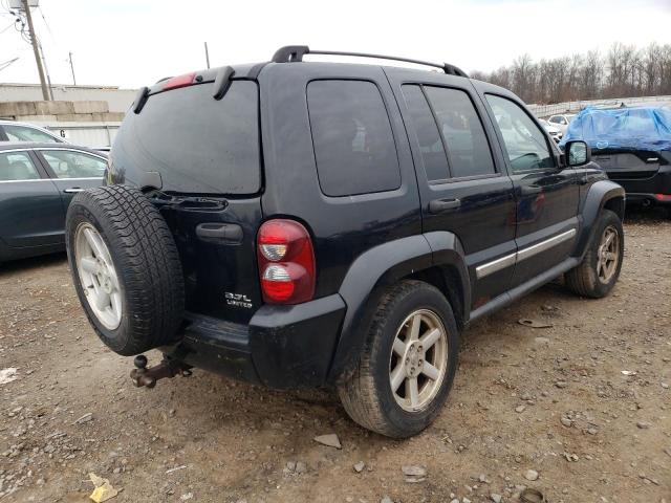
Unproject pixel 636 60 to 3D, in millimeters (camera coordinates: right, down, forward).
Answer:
(41577, -26392, 68875)

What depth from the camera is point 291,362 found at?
2041 millimetres

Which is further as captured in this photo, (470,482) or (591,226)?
(591,226)

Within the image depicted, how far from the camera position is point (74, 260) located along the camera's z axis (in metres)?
2.58

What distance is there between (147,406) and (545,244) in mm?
2839

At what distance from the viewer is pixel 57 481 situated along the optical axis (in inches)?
94.5

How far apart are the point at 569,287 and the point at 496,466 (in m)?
2.57

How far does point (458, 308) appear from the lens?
9.29 feet

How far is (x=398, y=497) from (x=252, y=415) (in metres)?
1.02

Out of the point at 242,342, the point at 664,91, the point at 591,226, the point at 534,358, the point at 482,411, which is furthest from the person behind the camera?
the point at 664,91

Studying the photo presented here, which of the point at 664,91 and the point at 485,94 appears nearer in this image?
the point at 485,94

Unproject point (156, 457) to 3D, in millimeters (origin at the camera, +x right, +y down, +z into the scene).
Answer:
(-908, 1047, 2537)

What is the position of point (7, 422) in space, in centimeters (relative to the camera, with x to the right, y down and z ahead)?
(-190, 100, 290)

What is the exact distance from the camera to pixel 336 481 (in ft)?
7.57

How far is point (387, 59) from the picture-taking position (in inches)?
108

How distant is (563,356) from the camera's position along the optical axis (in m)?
3.41

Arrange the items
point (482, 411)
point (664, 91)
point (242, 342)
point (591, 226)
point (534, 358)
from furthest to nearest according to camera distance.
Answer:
1. point (664, 91)
2. point (591, 226)
3. point (534, 358)
4. point (482, 411)
5. point (242, 342)

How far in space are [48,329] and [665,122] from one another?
8.47 m

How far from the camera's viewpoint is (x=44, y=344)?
13.0ft

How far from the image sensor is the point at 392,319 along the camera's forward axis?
2326mm

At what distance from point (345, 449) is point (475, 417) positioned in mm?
753

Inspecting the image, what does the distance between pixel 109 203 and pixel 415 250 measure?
1.39m

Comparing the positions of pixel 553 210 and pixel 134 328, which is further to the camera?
pixel 553 210
